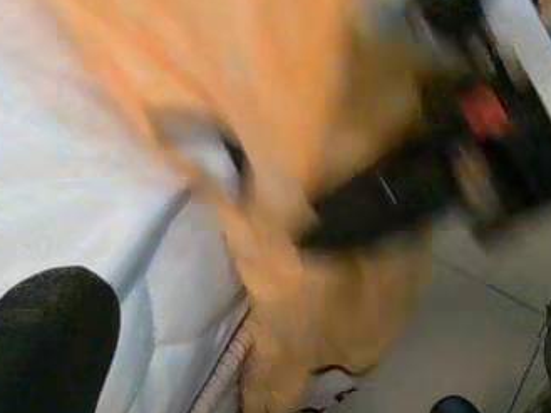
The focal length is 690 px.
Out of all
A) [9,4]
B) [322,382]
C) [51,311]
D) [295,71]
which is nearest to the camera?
[51,311]

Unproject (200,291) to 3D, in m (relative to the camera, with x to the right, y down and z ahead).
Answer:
(-0.030, 0.034, 0.273)

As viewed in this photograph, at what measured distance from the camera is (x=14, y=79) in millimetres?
268

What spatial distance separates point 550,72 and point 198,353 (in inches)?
6.71

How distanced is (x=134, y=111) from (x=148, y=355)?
0.309 feet

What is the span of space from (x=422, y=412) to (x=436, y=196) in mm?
631

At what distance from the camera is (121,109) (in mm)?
270

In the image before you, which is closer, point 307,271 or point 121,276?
point 121,276

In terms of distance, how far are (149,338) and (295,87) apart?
0.108 meters

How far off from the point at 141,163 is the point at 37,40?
2.64 inches

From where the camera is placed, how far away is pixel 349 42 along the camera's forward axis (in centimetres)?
22.9

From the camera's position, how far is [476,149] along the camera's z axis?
0.710 feet

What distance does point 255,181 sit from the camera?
0.909ft

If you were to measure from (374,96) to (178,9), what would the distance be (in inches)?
3.27

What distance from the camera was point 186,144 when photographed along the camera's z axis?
0.880 feet

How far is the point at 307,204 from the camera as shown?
0.888 ft

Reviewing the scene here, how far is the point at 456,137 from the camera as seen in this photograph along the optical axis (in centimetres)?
22.0

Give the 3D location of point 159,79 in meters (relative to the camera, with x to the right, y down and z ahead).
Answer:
(-0.045, -0.049, 0.273)

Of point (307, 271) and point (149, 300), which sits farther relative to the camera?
point (307, 271)

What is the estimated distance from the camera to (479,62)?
20.9 cm

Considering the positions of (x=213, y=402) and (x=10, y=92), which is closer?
(x=10, y=92)

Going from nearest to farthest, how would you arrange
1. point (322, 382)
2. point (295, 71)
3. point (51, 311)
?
point (51, 311) < point (295, 71) < point (322, 382)

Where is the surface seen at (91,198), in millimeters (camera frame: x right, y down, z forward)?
(-67, -3, 253)
